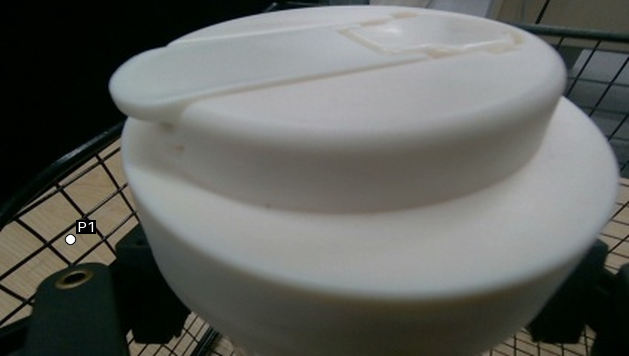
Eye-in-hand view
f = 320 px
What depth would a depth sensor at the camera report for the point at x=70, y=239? 27.8 cm
